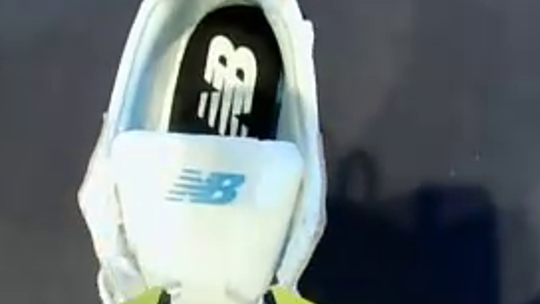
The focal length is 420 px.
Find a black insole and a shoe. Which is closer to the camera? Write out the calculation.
Black insole: at (229, 80), depth ≈ 21.8 cm
Shoe: at (203, 189), depth ≈ 15.6 cm
Comparison: 15.6 < 21.8
Closer to the camera: shoe
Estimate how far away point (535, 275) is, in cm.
22.1
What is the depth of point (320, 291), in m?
0.242
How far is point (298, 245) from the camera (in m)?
0.154
